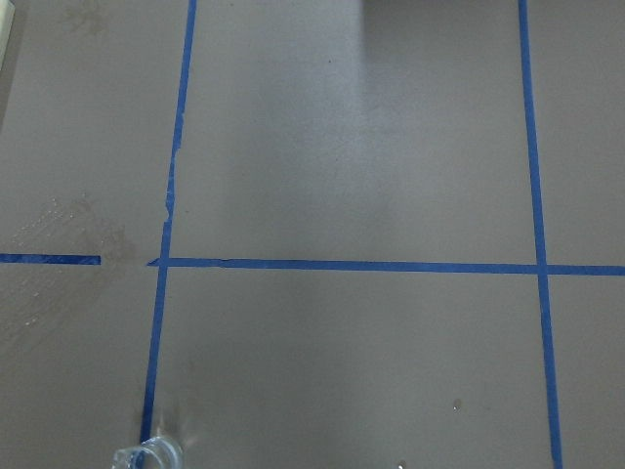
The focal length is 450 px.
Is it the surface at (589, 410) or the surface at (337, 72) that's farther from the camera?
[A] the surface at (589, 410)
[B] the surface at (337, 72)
B
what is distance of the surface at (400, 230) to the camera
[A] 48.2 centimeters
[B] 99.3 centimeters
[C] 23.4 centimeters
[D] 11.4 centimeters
A
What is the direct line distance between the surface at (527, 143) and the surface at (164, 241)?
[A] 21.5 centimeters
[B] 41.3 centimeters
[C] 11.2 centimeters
B
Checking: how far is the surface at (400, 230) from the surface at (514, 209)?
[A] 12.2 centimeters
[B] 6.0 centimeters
A
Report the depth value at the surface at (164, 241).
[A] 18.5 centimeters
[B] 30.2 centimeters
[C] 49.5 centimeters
C
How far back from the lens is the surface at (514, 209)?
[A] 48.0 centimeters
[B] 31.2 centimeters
A
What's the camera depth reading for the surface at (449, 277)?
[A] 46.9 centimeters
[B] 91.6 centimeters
A
